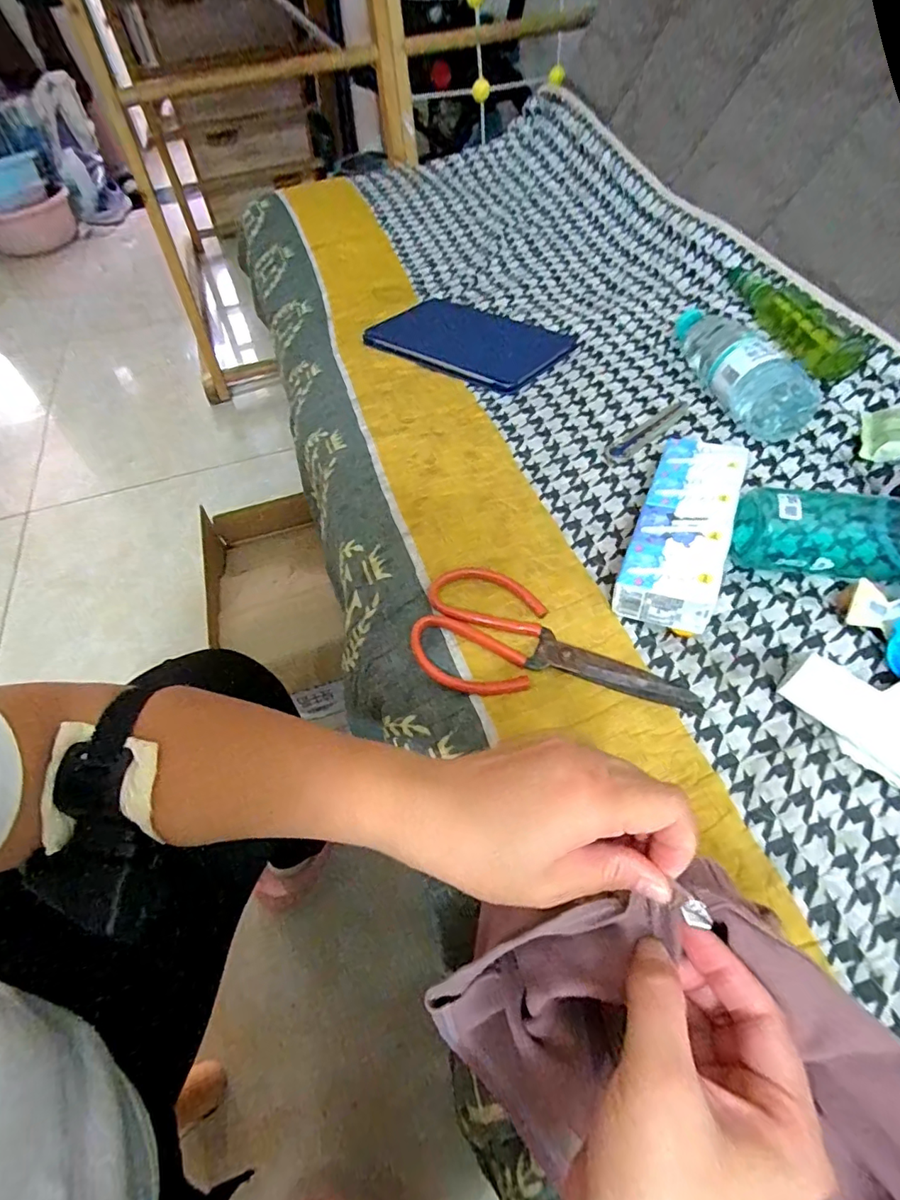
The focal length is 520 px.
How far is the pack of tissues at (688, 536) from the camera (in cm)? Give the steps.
Opposite edges: (697, 438), (653, 628)
Physical size parallel to the image plane ≈ 17.4 cm
Size in the image = √((697 - 653)² + (628 - 438)²) = 195 px
Depth = focal length × physical size / size in the image = 520 × 17.4 / 195 = 46.4 cm
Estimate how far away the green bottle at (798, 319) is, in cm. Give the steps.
Opposite edges: (730, 270), (852, 374)
Physical size parallel to the image plane ≈ 19.5 cm
Size in the image = √((852 - 730)² + (374 - 270)²) = 160 px
Depth = focal length × physical size / size in the image = 520 × 19.5 / 160 = 63.4 cm
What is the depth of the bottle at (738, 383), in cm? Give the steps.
Opposite edges: (684, 310), (803, 430)
Physical size parallel to the image plane ≈ 19.1 cm
Size in the image = √((803 - 684)² + (430 - 310)²) = 169 px
Depth = focal length × physical size / size in the image = 520 × 19.1 / 169 = 58.8 cm
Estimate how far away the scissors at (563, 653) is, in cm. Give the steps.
Opposite edges: (420, 668), (690, 690)
Physical size parallel to the image plane ≈ 21.9 cm
Size in the image = √((690 - 420)² + (690 - 668)²) = 271 px
Depth = focal length × physical size / size in the image = 520 × 21.9 / 271 = 42.0 cm
